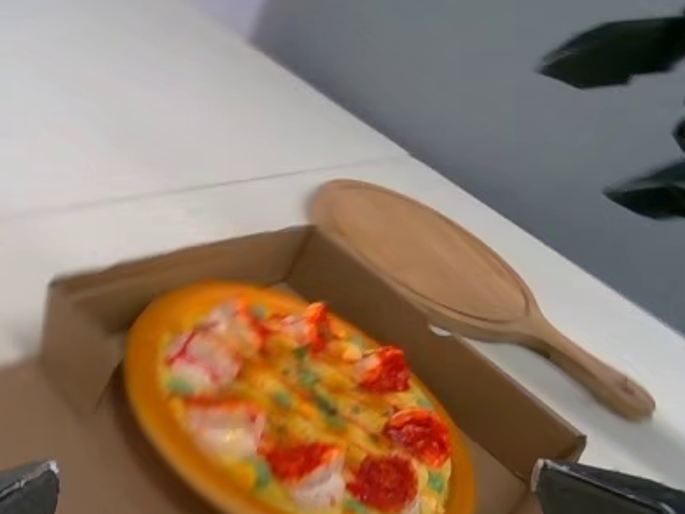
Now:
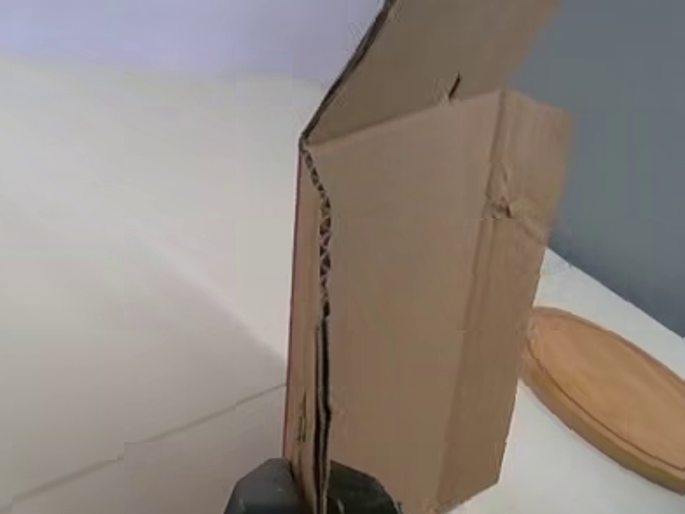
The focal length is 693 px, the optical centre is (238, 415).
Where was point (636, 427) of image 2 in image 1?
[421, 279]
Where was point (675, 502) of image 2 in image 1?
hidden
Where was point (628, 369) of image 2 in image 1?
[428, 233]
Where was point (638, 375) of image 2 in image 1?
[439, 238]
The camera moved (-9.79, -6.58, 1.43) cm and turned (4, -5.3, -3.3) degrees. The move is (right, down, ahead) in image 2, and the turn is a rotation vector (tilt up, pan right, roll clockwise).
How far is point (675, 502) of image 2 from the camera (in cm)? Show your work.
Match in image 1: hidden, so can't triangulate
Depth ≈ 45.3 cm
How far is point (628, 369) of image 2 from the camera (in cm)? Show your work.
Match in image 1: (428, 233)
Lens distortion: small
Without the rotation = (428, 233) rotated by (-4, 5.3, 3.3) degrees = (504, 292)
Parallax in x = 504 - 628 = -124 px
Pixels from centre = 504 - 238 = 266 px
Depth = (focal length · move right - pixels from centre · move ahead) / parallax = (693 · (-9.79) - 266 · 1.43) / (-124) = (-6784.47 - 380.38) / (-124) = -7164.85 / (-124) = 57.8 cm
